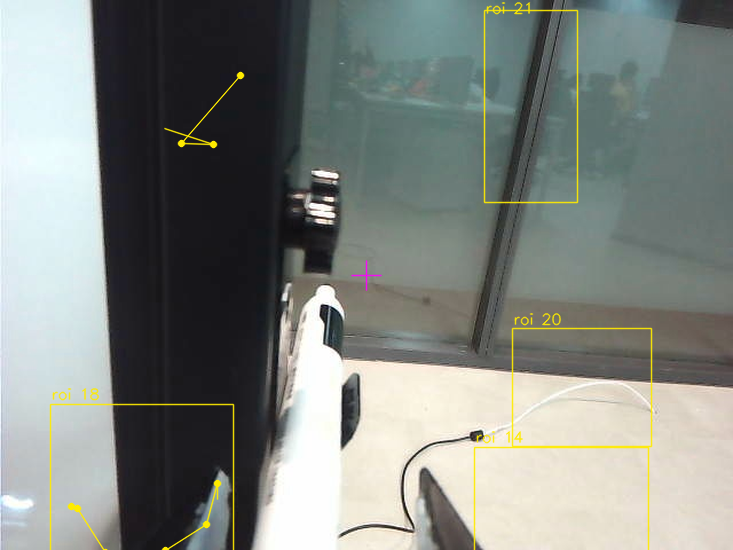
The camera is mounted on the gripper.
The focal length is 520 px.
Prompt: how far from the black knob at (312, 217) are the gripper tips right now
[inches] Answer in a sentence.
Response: The straight-line distance between the gripper tips and the black knob at (312, 217) is 1.9 inches.

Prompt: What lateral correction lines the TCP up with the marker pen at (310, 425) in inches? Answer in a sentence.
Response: The lateral move that lines the hand up with the marker pen at (310, 425) is 0.2 inches left.

